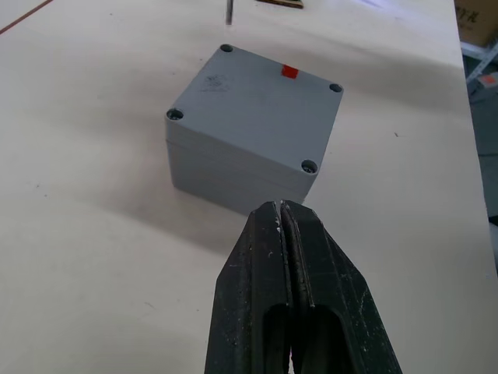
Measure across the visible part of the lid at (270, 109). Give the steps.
Physical size: about 7.5 cm
Opposite edges: (192, 80), (330, 131)
Apparent size = sqrt((330 - 192)^2 + (131 - 80)^2) = 147 px
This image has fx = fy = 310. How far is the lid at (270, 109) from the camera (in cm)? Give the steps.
Depth = focal length * physical size / apparent size = 310 * 7.5 / 147 = 15.8 cm
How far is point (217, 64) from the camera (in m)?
0.169
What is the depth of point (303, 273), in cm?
6.4
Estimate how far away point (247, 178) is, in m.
0.153
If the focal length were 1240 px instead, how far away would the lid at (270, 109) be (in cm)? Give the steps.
Depth = focal length * physical size / apparent size = 1240 * 7.5 / 147 = 63.3 cm
